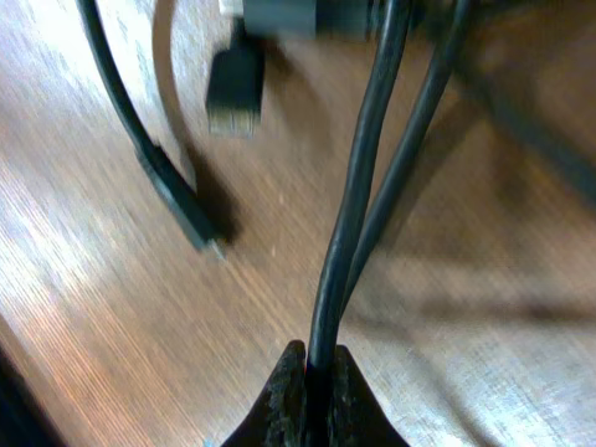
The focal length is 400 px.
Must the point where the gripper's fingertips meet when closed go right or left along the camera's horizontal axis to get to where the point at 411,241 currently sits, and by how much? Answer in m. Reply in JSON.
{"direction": "right", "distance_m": 0.027}

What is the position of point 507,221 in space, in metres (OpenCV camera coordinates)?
(0.055, 0.000, 0.103)

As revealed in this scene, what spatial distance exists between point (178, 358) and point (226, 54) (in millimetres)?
115

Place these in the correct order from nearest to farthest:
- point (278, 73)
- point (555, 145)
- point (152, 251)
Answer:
point (555, 145), point (278, 73), point (152, 251)

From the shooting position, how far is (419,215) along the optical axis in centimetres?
11.2

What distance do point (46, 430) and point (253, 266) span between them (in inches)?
6.21

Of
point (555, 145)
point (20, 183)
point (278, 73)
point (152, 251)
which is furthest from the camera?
point (20, 183)

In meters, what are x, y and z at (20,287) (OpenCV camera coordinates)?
(-0.130, 0.030, 0.197)

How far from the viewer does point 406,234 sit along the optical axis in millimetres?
115

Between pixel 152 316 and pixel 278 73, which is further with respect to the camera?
pixel 152 316

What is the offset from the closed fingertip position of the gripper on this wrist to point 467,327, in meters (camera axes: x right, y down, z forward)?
(0.042, -0.005, 0.017)

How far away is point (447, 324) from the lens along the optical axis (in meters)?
0.11

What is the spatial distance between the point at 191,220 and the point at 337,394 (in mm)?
85

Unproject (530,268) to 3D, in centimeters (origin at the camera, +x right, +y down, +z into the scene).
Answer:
(6.1, 1.2, 10.2)

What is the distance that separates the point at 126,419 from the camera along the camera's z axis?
182 millimetres

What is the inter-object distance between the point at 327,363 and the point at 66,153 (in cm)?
14.3

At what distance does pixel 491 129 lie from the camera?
101mm

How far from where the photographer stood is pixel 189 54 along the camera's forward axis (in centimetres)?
13.5

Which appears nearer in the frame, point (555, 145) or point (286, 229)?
point (555, 145)

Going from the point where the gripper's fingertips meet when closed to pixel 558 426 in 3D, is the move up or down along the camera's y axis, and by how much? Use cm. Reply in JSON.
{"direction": "down", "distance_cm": 2.1}

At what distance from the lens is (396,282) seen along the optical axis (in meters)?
0.12

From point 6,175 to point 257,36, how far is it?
13.8 cm

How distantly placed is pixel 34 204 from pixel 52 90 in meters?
0.05

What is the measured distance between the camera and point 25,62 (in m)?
0.17

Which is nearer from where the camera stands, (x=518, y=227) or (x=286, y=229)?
(x=518, y=227)

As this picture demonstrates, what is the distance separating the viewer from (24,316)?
0.20 m

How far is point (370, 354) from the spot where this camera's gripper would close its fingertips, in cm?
3.6
